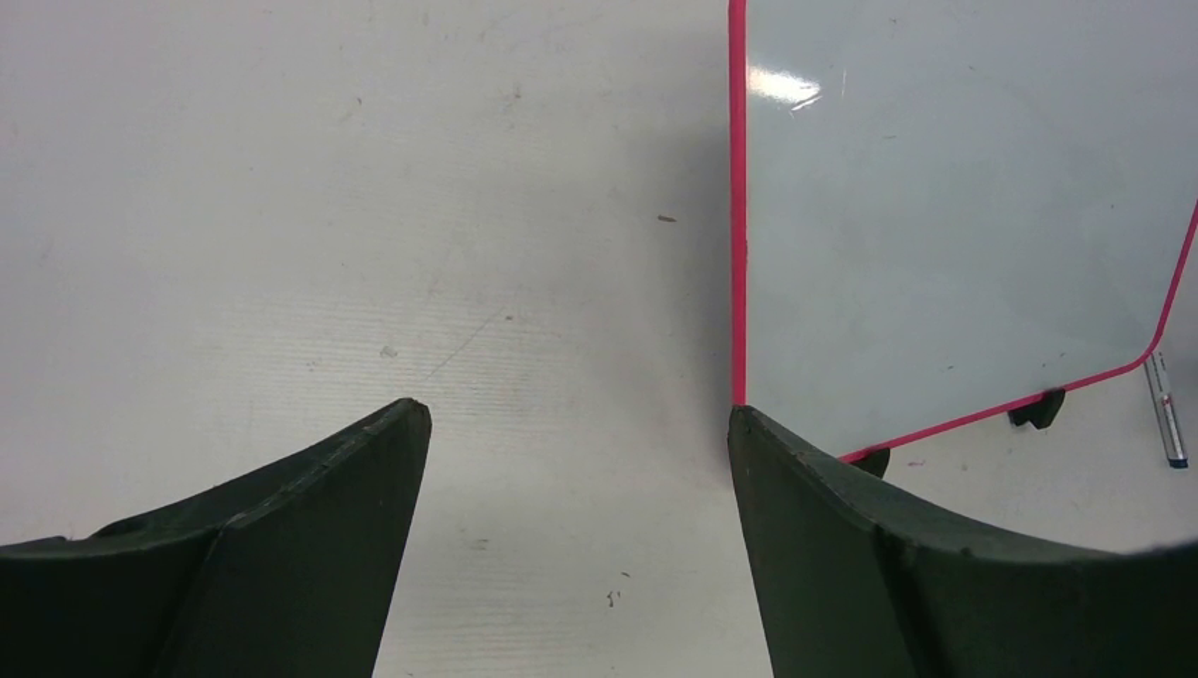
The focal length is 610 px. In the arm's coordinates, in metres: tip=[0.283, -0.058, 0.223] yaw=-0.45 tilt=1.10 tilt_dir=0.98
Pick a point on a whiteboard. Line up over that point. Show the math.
Whiteboard: at (967, 133)
Where the gripper would land: (492, 445)
Gap right in the picture ≈ 0.228 m
Gap up in the picture ≈ 0.160 m
Picture right, in the arm's axes = (cos(yaw), sin(yaw)) = (cos(-0.45), sin(-0.45)) = (0.900, -0.435)
Picture up, in the arm's axes = (-sin(yaw), cos(yaw)) = (0.435, 0.900)
Move = gap right · picture right + gap up · picture up = 0.228 · (0.900, -0.435) + 0.160 · (0.435, 0.900) = (0.275, 0.045) m
Target = tip + move = (0.283, -0.058) + (0.275, 0.045) = (0.558, -0.013) m
Length of the move = √(0.275² + 0.045²) = 0.279 m
Already lined up (within 0.02 m)? 0.279 ≥ 0.02, so no
